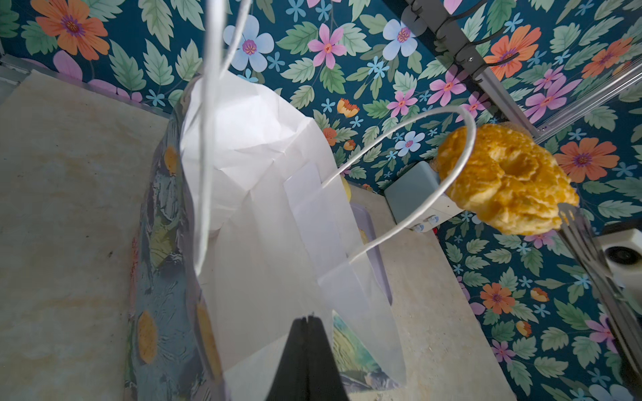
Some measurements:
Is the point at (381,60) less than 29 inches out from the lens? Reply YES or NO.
YES

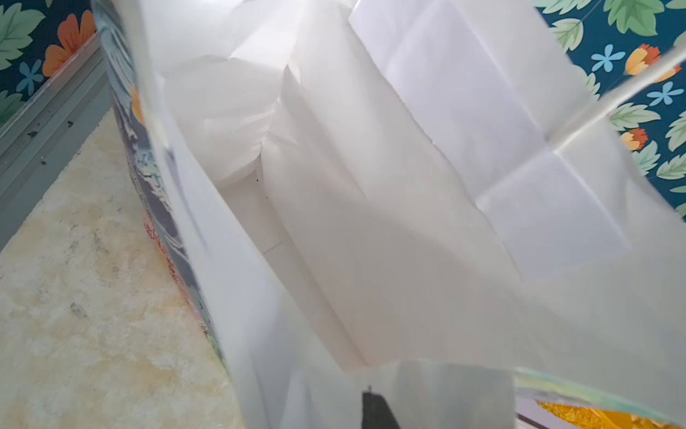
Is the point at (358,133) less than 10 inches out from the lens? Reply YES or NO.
YES

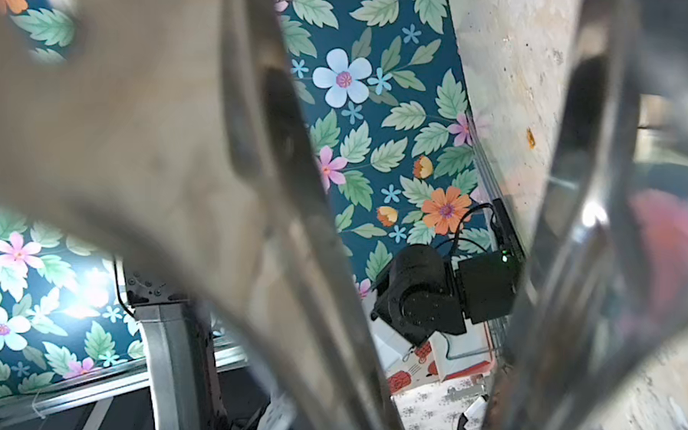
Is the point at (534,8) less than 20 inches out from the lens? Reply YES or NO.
YES

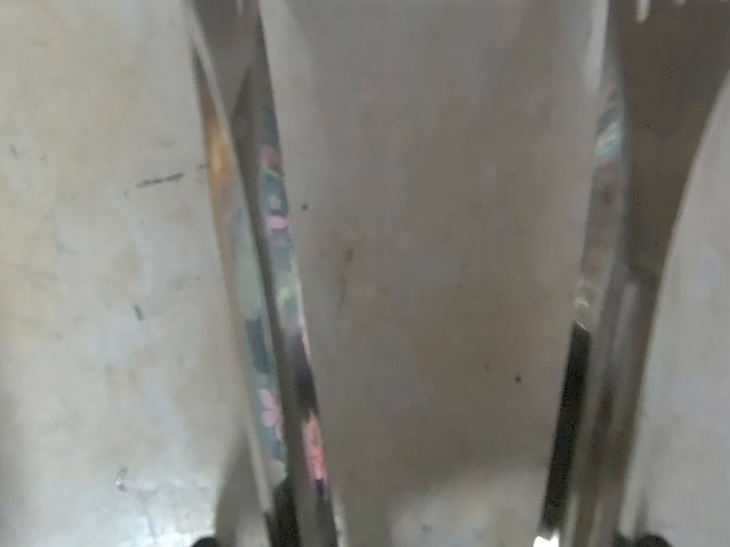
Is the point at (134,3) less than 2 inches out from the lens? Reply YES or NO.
NO

